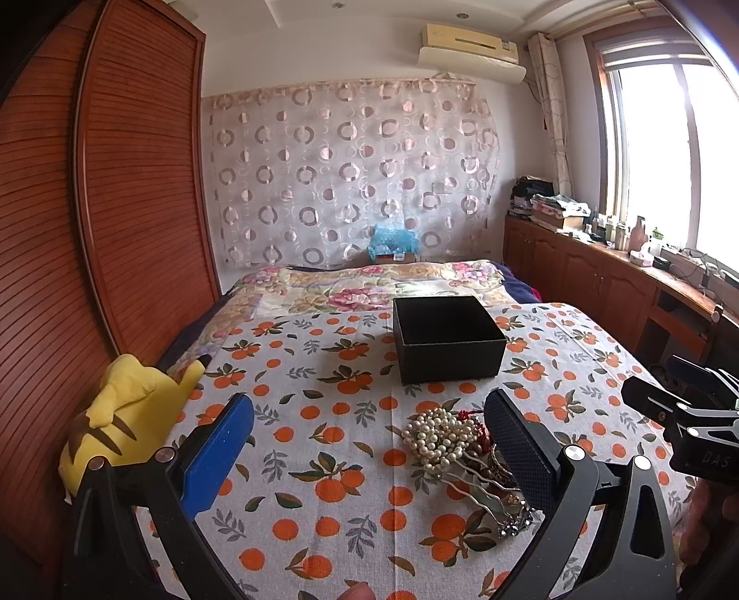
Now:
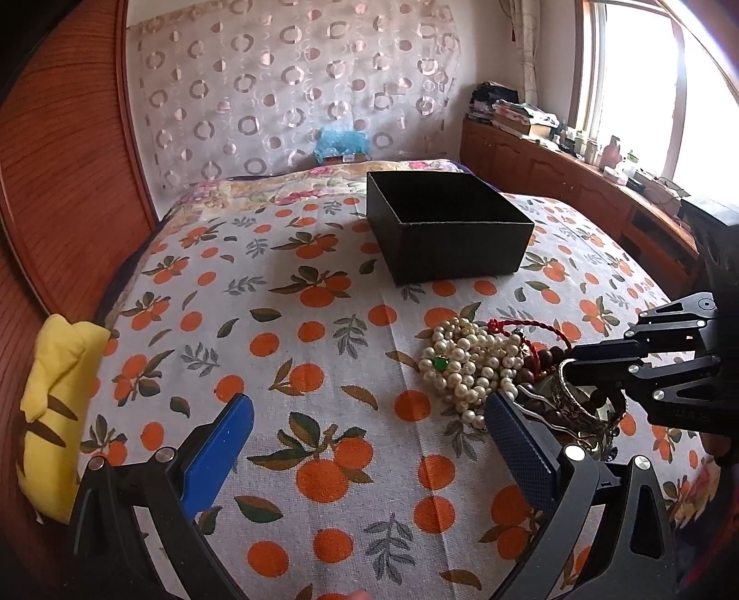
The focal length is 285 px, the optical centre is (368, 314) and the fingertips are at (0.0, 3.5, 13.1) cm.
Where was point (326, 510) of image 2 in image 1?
[329, 506]
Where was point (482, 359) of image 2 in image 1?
[447, 434]
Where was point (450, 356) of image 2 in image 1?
[420, 430]
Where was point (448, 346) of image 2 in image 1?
[422, 424]
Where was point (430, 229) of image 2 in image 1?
[422, 351]
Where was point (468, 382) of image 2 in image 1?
[430, 446]
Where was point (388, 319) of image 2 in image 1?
[391, 405]
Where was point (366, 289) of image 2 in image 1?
[382, 385]
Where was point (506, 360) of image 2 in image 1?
[461, 436]
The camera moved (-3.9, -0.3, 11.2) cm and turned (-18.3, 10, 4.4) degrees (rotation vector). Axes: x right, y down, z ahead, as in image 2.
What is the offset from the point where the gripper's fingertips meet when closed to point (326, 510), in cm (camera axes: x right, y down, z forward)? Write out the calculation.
Match in image 1: (329, 506)
Lens distortion: too large to triangulate
Depth ≈ 11.6 cm
Right of the camera ≈ -2.1 cm
Down from the camera ≈ 9.8 cm
From the fingertips = (right, down, depth) - fingertips = (-2.1, 9.8, 11.6) - (0.0, 3.5, 13.1) = (-2.1, 6.3, -1.5) cm
Between the fingers? no
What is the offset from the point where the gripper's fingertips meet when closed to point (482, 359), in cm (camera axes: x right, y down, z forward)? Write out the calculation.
Match in image 1: (447, 434)
Lens distortion: small
With the camera's turn undone = (447, 434) rotated by (18.3, -10, -4.4) degrees = (396, 331)
Disparity in x = 396 - 482 = -86 px
Pixels from centre = 396 - 368 = 28 px
Depth = (focal length * move right - pixels from centre * move ahead) / disparity = (285 * (-3.9) - 28 * 11.2) / (-86) = (-1111.5 - 313.6) / (-86) = -1425.1 / (-86) = 16.6 cm
Right of the camera ≈ 7.1 cm
Down from the camera ≈ 2.8 cm
From the fingertips = (right, down, depth) - fingertips = (7.1, 2.8, 16.6) - (0.0, 3.5, 13.1) = (7.1, -0.7, 3.5) cm
Between the fingers? no
